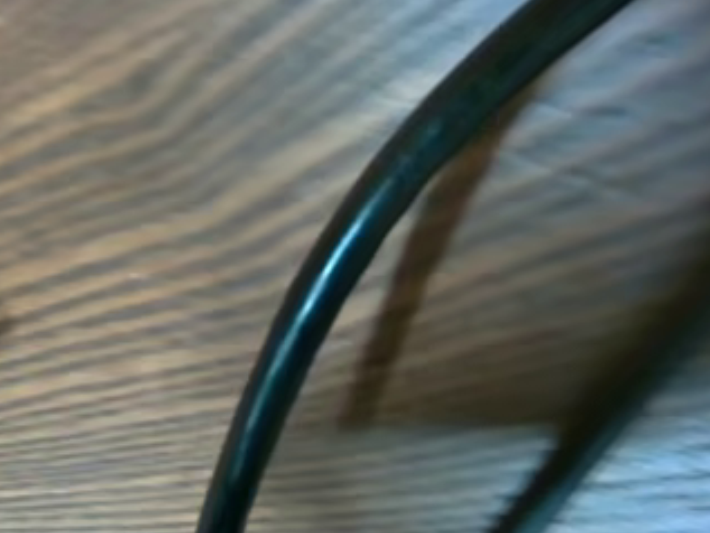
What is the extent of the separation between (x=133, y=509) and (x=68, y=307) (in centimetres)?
4.2

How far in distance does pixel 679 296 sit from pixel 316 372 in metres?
0.044

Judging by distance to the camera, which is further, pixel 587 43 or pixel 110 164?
pixel 110 164

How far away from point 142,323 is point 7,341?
34 millimetres

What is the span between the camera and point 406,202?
8.2cm

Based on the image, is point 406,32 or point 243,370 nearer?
point 406,32

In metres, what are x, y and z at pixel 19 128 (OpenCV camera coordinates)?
(-0.051, -0.021, 0.105)

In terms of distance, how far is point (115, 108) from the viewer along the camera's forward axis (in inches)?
3.83

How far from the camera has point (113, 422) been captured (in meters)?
0.122

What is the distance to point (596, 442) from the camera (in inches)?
3.60

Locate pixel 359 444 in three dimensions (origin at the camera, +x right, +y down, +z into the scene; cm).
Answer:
(0.0, 2.5, 10.4)

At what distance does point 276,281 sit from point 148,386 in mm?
33

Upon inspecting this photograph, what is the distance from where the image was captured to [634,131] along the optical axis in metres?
0.078

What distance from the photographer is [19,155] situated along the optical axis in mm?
107

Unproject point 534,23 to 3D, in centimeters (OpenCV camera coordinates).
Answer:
(1.6, -2.3, 7.5)

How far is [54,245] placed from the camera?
0.111 meters

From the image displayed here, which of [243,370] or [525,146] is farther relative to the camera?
[243,370]

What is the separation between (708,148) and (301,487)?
0.070 m

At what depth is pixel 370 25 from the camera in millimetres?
82

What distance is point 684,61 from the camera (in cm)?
7.4

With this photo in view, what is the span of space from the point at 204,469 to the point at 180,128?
5.7 cm
